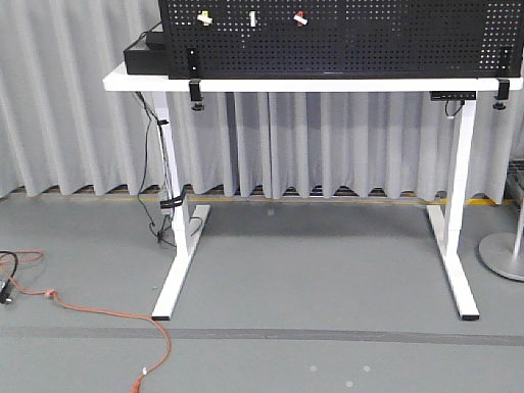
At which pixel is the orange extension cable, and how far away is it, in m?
(52, 293), 1.873 m
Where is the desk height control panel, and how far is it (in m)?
(443, 94), 1.398 m
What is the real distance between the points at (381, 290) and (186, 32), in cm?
114.0
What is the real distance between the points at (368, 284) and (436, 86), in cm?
86.8
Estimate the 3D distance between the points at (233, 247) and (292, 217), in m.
0.300
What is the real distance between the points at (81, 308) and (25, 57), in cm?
113.9
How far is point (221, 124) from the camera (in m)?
2.245
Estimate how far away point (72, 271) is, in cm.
195.8
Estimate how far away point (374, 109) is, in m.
2.222
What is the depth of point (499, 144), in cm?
224.8
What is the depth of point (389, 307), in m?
1.789
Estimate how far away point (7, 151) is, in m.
2.343
